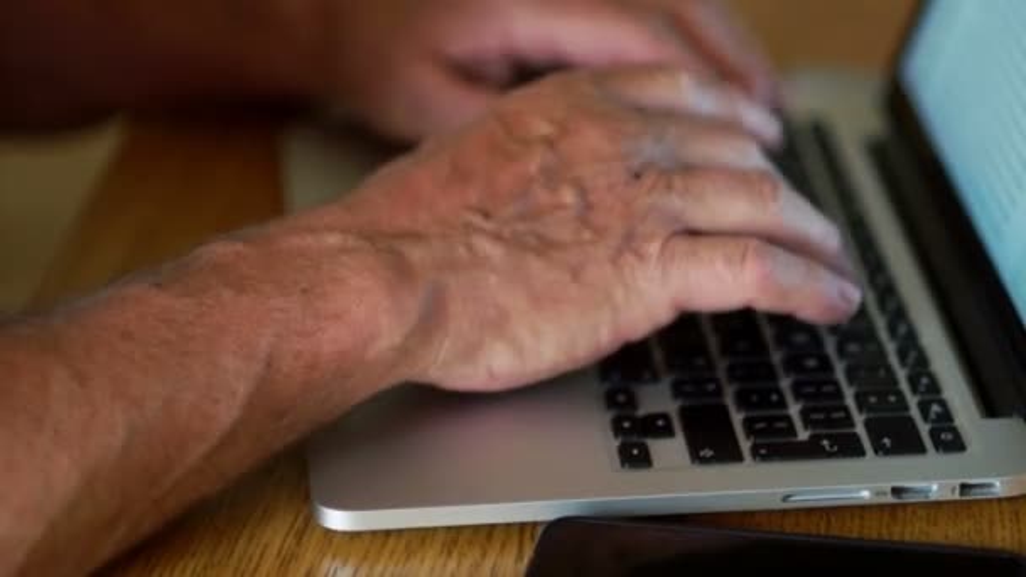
The surface at x=576, y=161 is how far from the camera?
[1] 78 cm
[2] 162 cm
[1] 78 cm

The laptop keyboard at pixel x=785, y=373 is how far from the camera?
[1] 76 cm
[2] 112 cm
[3] 51 cm
[1] 76 cm

The black keyboard key at pixel x=810, y=447 is how far from the camera?
[1] 71 cm
[2] 41 cm
[1] 71 cm

The surface at x=233, y=70 is how far from the camera?
[1] 93 cm
[2] 183 cm
[1] 93 cm

The surface at x=964, y=10 is how far from the camera?
[1] 130 cm
[2] 85 cm
[2] 85 cm

The surface at x=124, y=37 is how far from the camera?
[1] 192 cm
[2] 402 cm
[3] 92 cm
[4] 44 cm
[3] 92 cm

Please determine how far apart the black keyboard key at pixel x=810, y=447 and the surface at x=576, y=161 are.
[1] 13 cm
[2] 20 cm
[1] 13 cm

Estimate how far the surface at x=233, y=70 lies from the laptop keyboard at pixel x=785, y=373 in the physical scene.
[1] 41 cm
[2] 28 cm
[2] 28 cm

